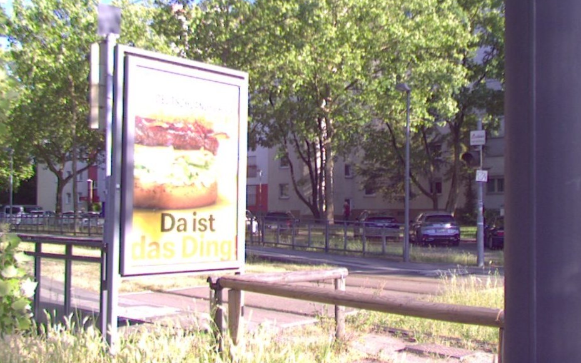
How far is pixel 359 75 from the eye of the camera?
97.3 ft

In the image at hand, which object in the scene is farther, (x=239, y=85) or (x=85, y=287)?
(x=85, y=287)

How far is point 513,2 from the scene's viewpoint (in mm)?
2050

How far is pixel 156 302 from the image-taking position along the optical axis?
953cm

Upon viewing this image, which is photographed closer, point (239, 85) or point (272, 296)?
point (239, 85)

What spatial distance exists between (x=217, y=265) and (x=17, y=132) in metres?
42.4

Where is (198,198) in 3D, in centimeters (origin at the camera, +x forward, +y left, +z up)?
(594, 86, -16)

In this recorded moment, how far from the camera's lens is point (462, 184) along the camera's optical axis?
44222 mm

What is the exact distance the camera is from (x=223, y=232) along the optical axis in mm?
6122

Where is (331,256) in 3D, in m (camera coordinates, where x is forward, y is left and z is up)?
(17.91, -1.20, -2.11)

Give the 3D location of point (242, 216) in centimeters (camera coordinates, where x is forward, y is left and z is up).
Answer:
(625, 47, -34)

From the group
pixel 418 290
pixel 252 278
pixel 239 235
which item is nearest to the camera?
pixel 252 278

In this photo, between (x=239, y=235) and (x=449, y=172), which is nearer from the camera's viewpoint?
(x=239, y=235)

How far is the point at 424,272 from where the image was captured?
14132mm

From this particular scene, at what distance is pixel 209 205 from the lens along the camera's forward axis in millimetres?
5965

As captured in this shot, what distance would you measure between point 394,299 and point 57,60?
24916 mm

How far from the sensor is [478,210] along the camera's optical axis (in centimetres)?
4608

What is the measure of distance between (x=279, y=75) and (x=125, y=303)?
22.4 m

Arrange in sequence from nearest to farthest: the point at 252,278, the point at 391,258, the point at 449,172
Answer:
the point at 252,278, the point at 391,258, the point at 449,172

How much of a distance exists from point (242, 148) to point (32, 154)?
5724 centimetres

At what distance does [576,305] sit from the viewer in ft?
26.6

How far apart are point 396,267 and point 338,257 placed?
238 cm

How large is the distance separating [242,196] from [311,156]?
133 feet
